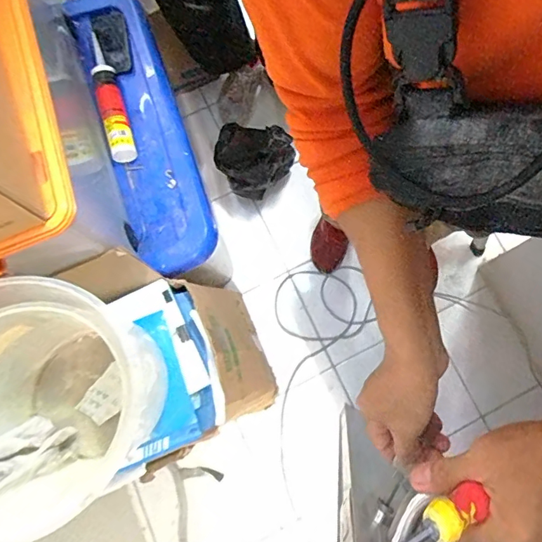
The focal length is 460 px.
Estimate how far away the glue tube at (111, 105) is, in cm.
99.8
